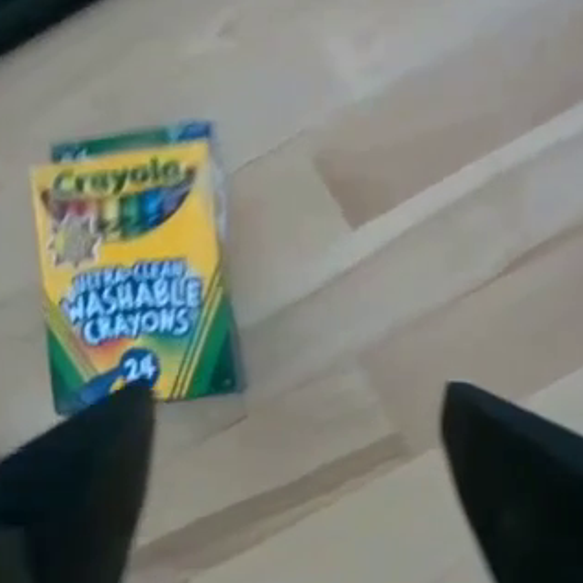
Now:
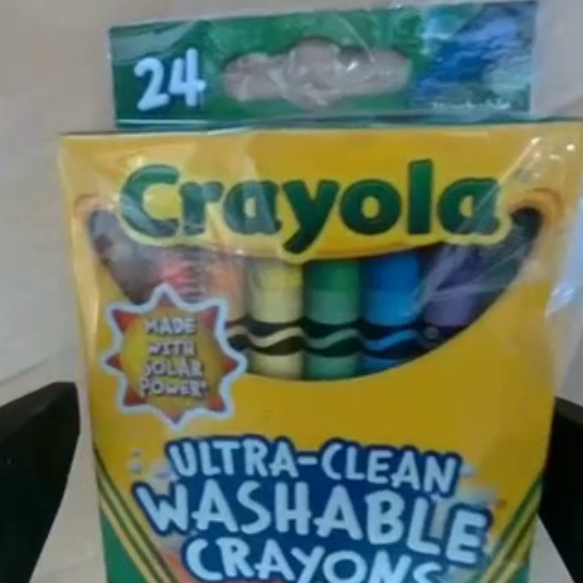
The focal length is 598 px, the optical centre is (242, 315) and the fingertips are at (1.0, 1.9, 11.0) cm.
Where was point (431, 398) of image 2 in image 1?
[169, 237]
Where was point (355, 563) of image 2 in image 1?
[154, 317]
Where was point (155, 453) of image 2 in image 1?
[68, 284]
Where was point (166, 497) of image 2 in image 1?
[74, 303]
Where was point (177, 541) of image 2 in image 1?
[79, 325]
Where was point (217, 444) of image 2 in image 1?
[94, 273]
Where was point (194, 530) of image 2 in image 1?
[86, 318]
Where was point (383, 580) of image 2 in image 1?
[166, 323]
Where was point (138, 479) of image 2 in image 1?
[62, 297]
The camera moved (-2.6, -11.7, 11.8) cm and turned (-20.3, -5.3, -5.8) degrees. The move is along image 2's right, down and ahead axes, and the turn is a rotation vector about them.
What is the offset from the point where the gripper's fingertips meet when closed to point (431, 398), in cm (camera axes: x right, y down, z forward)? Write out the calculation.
In image 1: (169, 237)
Lens distortion: small
Without the rotation = (169, 237) rotated by (20.3, 5.3, 5.8) degrees = (241, -3)
Disparity in y = -3 - 398 = -401 px
Pixels from centre = -3 - 315 = -318 px
Depth = (focal length * move down - pixels from centre * move ahead) / disparity = (598 * (-11.7) - (-318) * 11.8) / (-401) = (-6996.6 - (-3752.4)) / (-401) = -3244.2 / (-401) = 8.1 cm
Right of the camera = (x - centre x) * depth / focal length = (431 - 242) * 8.1 / 598 = 2.6 cm
Down from the camera = (y - centre y) * depth / focal length = (398 - 315) * 8.1 / 598 = 1.1 cm
Offset = (right, down, depth) - fingertips = (2.6, 1.1, 8.1) - (1.0, 1.9, 11.0) = (1.6, -0.8, -2.9) cm
Is that point where the fingertips would close? maybe
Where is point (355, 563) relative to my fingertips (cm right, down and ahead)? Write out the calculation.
In image 1: (154, 317)
Lens distortion: small
Without the rotation = (154, 317) rotated by (20.3, 5.3, 5.8) degrees = (218, 90)
Disparity in y = 90 - 563 = -473 px
Pixels from centre = 90 - 315 = -225 px
Depth = (focal length * move down - pixels from centre * move ahead) / disparity = (598 * (-11.7) - (-225) * 11.8) / (-473) = (-6996.6 - (-2655)) / (-473) = -4341.6 / (-473) = 9.2 cm
Right of the camera = (x - centre x) * depth / focal length = (355 - 242) * 9.2 / 598 = 1.7 cm
Down from the camera = (y - centre y) * depth / focal length = (563 - 315) * 9.2 / 598 = 3.8 cm
Offset = (right, down, depth) - fingertips = (1.7, 3.8, 9.2) - (1.0, 1.9, 11.0) = (0.7, 1.9, -1.8) cm
Is that point where the fingertips would close? maybe
